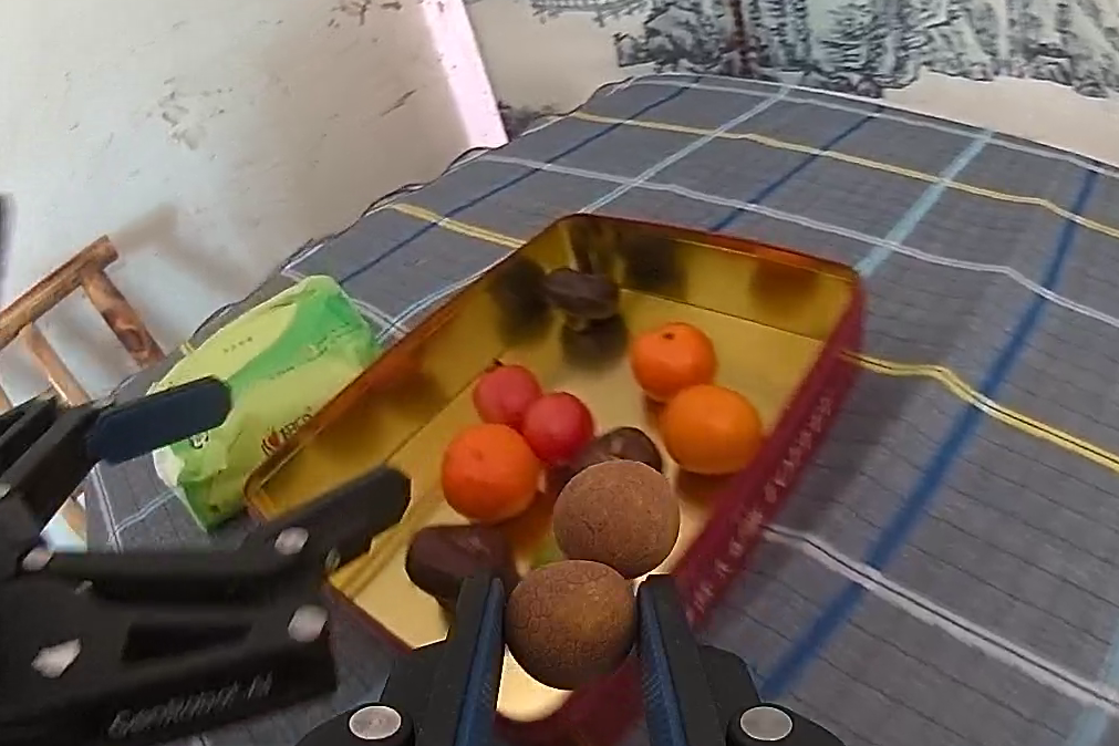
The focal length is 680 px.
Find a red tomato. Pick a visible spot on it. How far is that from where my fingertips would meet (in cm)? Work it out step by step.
Where the fingertips would meet: pixel (571, 602), depth ≈ 12.9 cm
Red tomato: pixel (559, 426), depth ≈ 28.4 cm
Ahead = object depth - fingertip depth = 28.4 - 12.9 = 15.5 cm
Right of the fingertips ≈ -0.4 cm
Down from the fingertips ≈ -3.2 cm
Straight-line distance = √(ahead² + right² + down²) = √(15.5² + (-0.4)² + (-3.2)²) = 15.8 cm
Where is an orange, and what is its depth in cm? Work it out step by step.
Position in the image: (713, 431)
Edge pixels: (673, 456), (750, 402)
Size in pixels = √((750 - 673)² + (456 - 402)²) = 94 px
Physical size ≈ 3.7 cm
Distance = focal length · physical size / size in pixels = 680 · 3.7 / 94 = 26.8 cm
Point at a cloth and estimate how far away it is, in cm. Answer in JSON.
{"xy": [1112, 526], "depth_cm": 20.5}
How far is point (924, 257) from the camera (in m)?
0.355
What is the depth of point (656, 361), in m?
0.299
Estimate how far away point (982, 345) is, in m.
0.293
